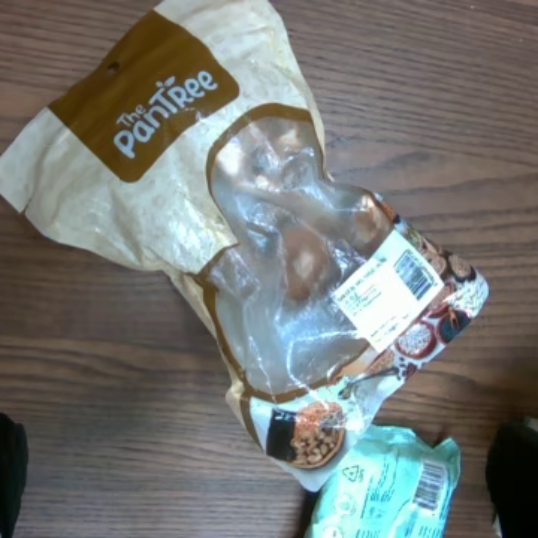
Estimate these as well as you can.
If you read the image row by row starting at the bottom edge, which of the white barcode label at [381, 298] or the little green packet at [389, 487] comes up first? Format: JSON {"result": "the little green packet"}
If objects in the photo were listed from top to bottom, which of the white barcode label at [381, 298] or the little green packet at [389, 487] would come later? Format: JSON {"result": "the little green packet"}
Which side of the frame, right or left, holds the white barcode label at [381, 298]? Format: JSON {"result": "right"}
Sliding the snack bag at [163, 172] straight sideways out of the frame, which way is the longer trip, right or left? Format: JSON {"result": "right"}
